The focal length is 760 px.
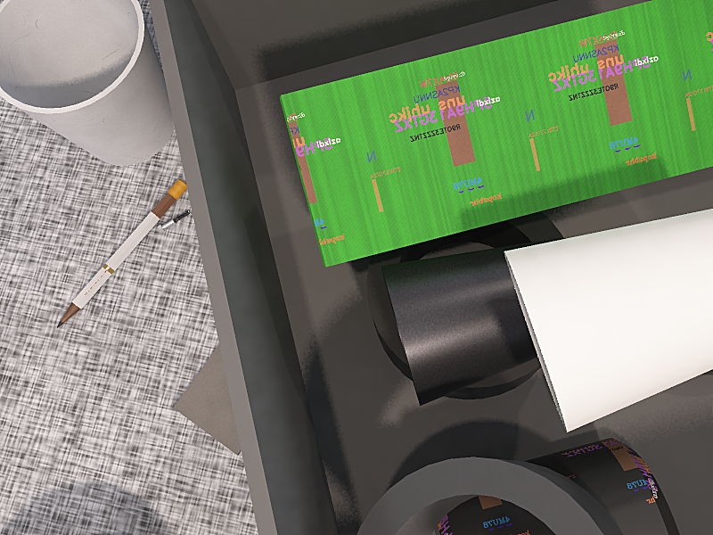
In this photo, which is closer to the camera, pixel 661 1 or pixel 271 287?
pixel 661 1

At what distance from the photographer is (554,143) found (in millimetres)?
328

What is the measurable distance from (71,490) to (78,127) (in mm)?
200

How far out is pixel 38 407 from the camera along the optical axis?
44.2cm

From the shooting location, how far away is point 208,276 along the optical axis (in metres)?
0.274

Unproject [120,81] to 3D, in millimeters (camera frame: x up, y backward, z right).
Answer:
(95, -391, -121)

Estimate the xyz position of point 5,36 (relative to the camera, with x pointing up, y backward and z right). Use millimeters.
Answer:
(126, -417, -191)

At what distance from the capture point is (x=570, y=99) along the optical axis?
0.326 meters

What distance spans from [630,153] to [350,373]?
0.190 meters

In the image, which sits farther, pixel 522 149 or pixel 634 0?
pixel 634 0

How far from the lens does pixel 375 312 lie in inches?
15.25

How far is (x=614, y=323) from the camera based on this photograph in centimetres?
25.2

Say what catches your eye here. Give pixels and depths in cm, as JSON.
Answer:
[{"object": "cup", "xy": [458, 319], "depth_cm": 31.9}, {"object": "pencil", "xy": [125, 250], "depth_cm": 45.7}, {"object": "box", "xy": [505, 127], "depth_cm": 32.6}]

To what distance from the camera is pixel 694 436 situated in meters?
0.402

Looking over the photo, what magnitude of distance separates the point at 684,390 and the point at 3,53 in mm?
411

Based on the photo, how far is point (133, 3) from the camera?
404mm

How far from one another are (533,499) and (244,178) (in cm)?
23.1

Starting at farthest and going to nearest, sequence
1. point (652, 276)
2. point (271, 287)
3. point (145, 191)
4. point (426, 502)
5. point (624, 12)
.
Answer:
point (145, 191) → point (271, 287) → point (624, 12) → point (426, 502) → point (652, 276)
